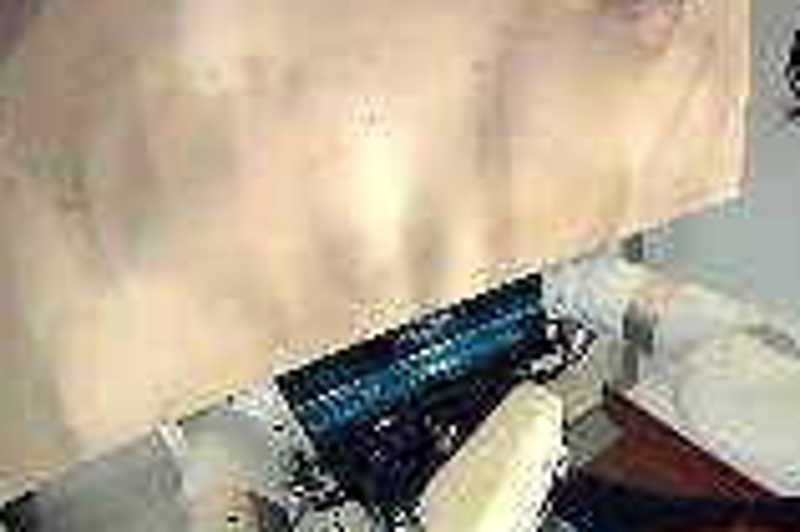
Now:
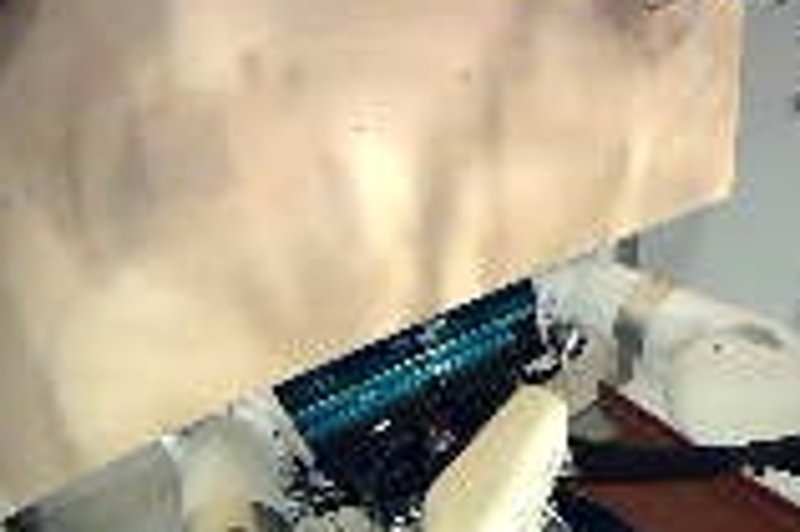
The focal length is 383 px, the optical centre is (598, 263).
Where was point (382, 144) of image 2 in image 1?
[384, 143]
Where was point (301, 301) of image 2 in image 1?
[302, 297]
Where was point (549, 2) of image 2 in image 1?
[548, 2]
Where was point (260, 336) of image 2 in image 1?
[262, 331]
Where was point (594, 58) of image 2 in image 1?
[597, 57]
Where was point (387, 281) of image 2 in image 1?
[389, 278]
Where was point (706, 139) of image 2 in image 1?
[713, 139]
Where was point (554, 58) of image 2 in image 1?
[555, 58]
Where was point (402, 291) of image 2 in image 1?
[404, 289]
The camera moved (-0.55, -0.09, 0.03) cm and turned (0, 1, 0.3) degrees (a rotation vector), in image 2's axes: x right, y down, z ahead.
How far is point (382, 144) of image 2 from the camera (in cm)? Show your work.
Same point in image 1: (384, 143)
Lens distortion: too large to triangulate
Depth ~ 26.8 cm
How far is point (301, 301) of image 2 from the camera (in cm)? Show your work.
Same point in image 1: (302, 297)
Lens distortion: too large to triangulate
Depth ~ 25.6 cm
